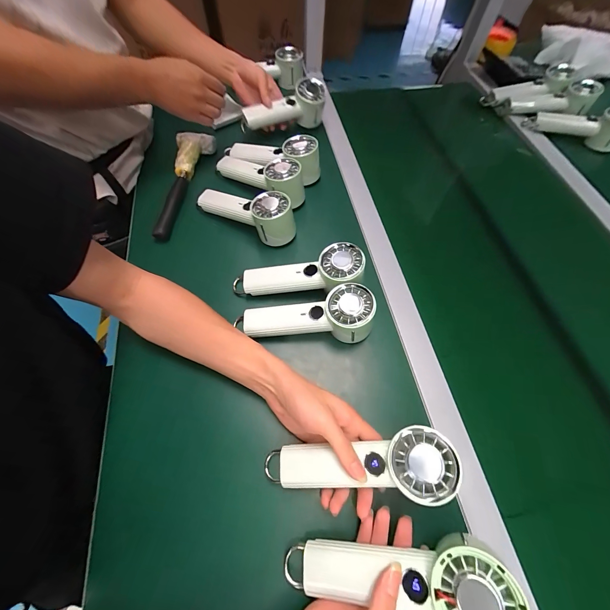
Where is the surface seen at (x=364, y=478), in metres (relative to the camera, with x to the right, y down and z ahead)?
(0.058, 0.168, 0.270)

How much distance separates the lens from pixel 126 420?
1.224ft

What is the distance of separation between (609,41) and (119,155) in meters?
1.250

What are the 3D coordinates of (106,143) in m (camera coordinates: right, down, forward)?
(-0.326, -0.265, 0.458)

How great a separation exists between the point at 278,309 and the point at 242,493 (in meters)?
0.232

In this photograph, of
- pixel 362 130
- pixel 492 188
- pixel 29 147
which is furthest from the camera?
pixel 362 130

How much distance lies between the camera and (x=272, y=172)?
462 millimetres

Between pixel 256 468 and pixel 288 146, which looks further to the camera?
pixel 288 146

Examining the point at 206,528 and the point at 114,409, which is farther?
the point at 114,409

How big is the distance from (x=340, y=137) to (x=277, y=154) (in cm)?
17.7

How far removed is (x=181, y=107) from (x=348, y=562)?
2.044 ft

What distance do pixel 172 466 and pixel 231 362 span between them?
0.168 meters

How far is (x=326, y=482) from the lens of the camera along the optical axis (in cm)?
28.3

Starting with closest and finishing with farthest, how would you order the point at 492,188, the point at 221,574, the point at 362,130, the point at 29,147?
the point at 29,147 < the point at 221,574 < the point at 492,188 < the point at 362,130

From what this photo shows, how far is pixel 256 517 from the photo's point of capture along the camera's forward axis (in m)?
0.322

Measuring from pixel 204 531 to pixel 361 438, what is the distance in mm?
213

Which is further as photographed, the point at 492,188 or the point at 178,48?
the point at 492,188

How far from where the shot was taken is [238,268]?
50.4 centimetres

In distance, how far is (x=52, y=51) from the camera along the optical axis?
13.15 inches

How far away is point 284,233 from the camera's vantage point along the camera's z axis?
0.440 meters

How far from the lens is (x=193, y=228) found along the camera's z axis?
518mm

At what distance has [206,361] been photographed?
34.2cm

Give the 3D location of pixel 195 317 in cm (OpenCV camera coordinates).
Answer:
(-13.5, 1.6, 34.6)
